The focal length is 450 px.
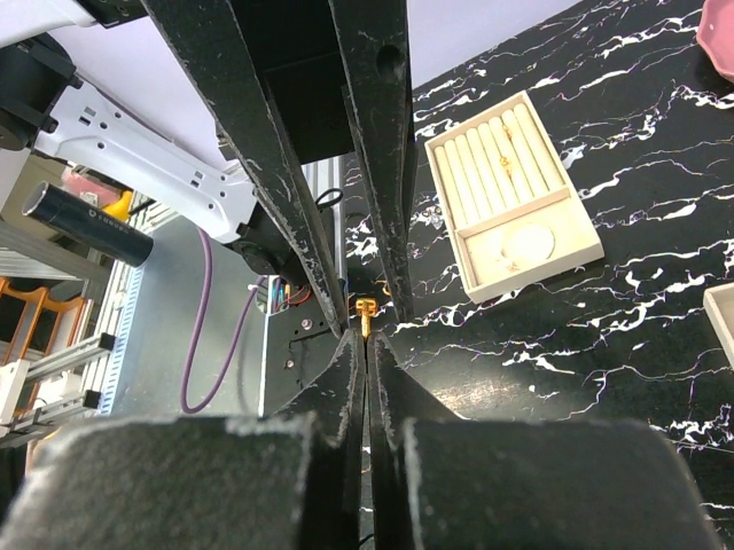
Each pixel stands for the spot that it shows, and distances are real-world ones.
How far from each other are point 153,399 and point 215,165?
438mm

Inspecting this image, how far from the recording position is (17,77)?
350 mm

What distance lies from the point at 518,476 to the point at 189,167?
1.573ft

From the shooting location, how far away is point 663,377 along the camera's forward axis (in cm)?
35.9

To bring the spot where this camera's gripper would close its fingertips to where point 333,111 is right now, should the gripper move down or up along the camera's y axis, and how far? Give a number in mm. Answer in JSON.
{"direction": "up", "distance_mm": 80}

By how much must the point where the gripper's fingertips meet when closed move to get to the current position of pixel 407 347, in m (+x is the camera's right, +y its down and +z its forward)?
(0.042, 0.055, 0.347)

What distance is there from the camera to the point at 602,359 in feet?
1.273

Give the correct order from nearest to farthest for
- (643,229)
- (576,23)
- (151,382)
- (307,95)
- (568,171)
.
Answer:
(307,95) < (643,229) < (568,171) < (576,23) < (151,382)

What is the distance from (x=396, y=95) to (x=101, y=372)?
0.861 m

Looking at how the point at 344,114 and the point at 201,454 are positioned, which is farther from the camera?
the point at 344,114

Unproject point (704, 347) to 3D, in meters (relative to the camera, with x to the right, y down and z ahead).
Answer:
(0.265, 0.054, 0.353)

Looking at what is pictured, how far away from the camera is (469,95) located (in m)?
0.610

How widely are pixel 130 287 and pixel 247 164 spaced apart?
0.865 metres

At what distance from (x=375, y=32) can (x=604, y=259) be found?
14.87 inches

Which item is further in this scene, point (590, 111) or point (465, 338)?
point (590, 111)

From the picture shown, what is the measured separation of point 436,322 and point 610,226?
198 millimetres

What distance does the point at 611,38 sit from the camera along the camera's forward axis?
1.724ft

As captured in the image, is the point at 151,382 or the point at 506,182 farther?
the point at 151,382

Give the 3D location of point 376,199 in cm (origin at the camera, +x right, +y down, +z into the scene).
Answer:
(0.2, -2.4, 13.7)

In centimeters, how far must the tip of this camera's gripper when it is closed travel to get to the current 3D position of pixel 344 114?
8.2

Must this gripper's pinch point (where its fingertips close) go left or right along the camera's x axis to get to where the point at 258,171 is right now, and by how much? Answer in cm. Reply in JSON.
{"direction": "left", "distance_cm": 3.2}

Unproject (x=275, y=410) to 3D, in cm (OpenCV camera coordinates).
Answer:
(-11.7, 16.1, 55.0)

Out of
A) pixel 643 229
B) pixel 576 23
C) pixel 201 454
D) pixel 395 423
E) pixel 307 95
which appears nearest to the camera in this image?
pixel 201 454

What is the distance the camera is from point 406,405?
8.5 centimetres

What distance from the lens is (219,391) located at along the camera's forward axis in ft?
2.033

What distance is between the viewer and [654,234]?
0.409 meters

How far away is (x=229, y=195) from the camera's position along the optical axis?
47.6cm
